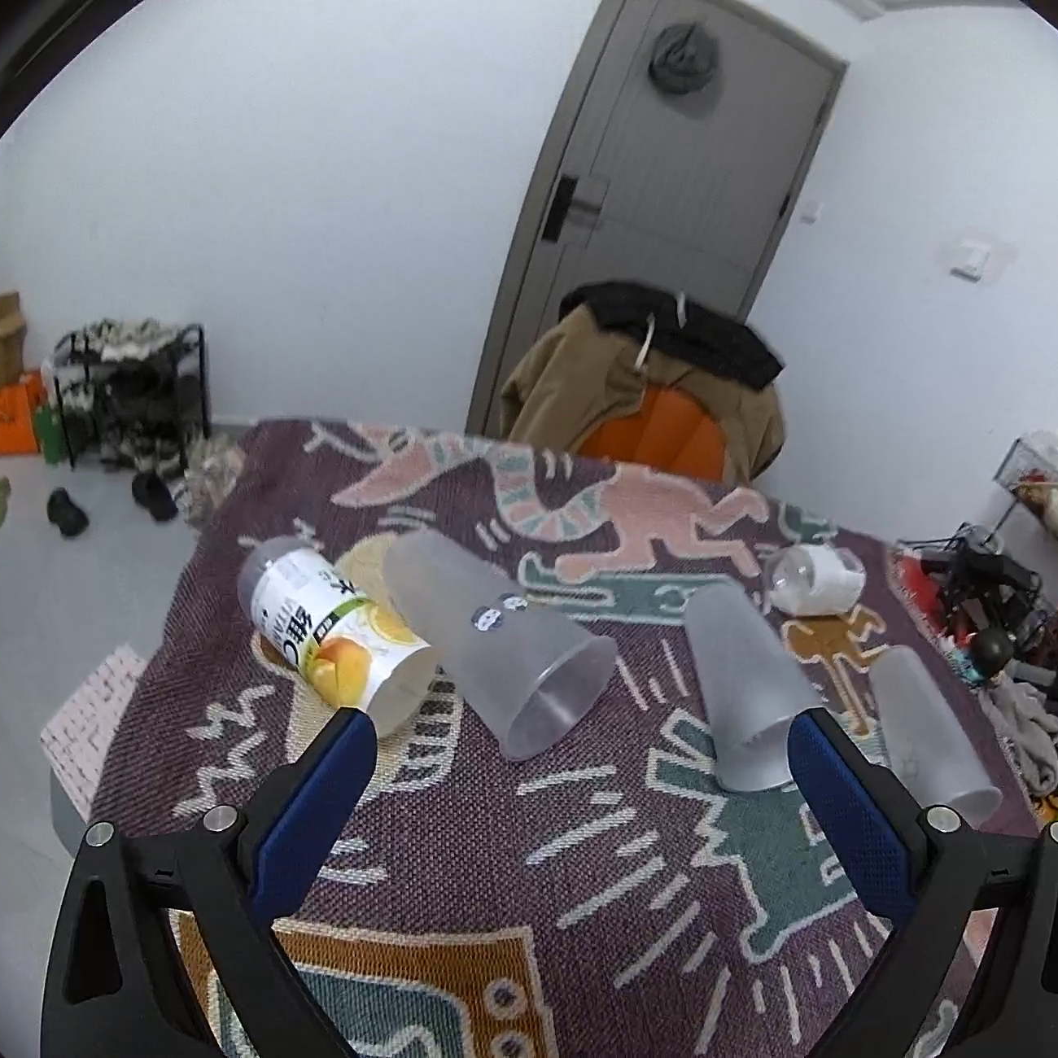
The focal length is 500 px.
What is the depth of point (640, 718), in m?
0.33
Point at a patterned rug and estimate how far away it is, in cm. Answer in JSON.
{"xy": [585, 898], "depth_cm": 22.4}
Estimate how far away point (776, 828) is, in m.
0.28
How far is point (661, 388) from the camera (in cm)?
106.1
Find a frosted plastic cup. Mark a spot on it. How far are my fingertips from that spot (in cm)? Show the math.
Where the fingertips would meet: pixel (578, 696), depth ≈ 13.1 cm
Frosted plastic cup: pixel (531, 670), depth ≈ 23.8 cm
Ahead = object depth - fingertip depth = 23.8 - 13.1 = 10.7 cm
Right of the fingertips ≈ -2.3 cm
Down from the fingertips ≈ 1.6 cm
Distance = √(ahead² + right² + down²) = √(10.7² + (-2.3)² + 1.6²) = 11.1 cm
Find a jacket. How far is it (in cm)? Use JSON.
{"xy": [576, 380], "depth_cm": 99.0}
